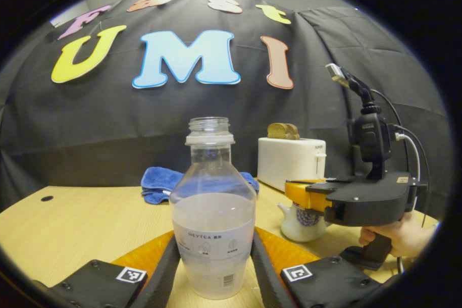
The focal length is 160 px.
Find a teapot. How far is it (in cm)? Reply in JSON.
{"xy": [302, 223], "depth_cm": 20.5}
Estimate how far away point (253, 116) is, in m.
0.53
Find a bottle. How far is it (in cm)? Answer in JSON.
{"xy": [213, 218], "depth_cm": 9.2}
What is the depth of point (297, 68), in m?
0.48
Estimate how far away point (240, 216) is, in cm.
9.6
